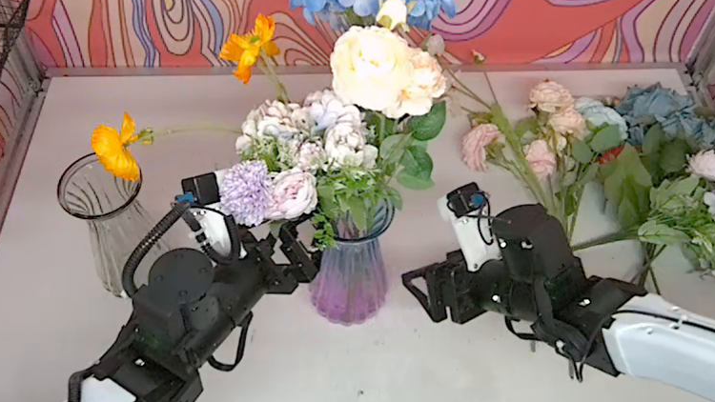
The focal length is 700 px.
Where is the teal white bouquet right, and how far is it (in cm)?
(683, 176), 98.0 cm
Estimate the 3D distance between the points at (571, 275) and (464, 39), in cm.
63.7
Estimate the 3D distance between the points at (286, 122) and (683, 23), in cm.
86.1
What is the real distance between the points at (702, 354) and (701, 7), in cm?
84.1
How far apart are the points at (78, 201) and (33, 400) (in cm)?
32.1
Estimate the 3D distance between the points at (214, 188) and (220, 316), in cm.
12.4
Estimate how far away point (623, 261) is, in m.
0.994
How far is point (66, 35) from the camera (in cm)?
122.1
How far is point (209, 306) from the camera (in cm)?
61.5
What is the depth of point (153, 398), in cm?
58.8
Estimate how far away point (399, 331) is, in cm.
93.0
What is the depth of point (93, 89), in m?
1.264
